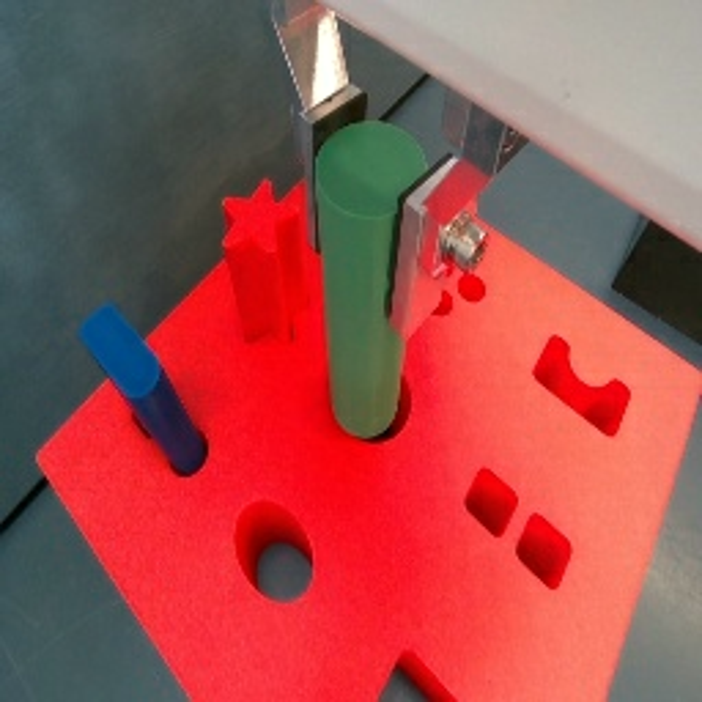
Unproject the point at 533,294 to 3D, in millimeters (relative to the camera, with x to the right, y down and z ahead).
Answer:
(103, -24, 231)

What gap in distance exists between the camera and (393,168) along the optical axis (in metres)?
0.127

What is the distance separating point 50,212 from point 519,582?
273 millimetres

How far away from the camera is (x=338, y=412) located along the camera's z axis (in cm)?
19.1

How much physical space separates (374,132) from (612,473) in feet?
0.504

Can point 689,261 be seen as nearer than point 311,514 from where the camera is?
No

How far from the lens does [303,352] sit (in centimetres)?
21.7

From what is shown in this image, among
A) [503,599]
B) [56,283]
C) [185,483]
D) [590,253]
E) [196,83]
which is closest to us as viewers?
[503,599]

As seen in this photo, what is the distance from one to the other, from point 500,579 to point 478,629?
17 mm

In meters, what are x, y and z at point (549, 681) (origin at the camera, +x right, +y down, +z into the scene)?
(0.076, 0.090, 0.156)

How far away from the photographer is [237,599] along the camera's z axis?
169 millimetres

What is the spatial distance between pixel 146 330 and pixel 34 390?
0.208 feet

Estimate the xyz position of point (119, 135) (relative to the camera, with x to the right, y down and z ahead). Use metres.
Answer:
(-0.133, -0.098, 0.254)

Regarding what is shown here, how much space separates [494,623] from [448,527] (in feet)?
0.103

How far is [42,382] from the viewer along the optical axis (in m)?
0.235

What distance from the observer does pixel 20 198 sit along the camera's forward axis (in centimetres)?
22.7

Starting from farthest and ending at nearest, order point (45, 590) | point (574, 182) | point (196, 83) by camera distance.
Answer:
point (574, 182)
point (196, 83)
point (45, 590)

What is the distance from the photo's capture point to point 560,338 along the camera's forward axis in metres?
0.221

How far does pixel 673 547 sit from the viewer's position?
224 mm

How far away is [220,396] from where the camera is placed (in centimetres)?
20.8

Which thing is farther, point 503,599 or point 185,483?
point 185,483

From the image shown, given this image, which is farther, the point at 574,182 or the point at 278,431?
the point at 574,182

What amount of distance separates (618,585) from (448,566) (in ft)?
0.220
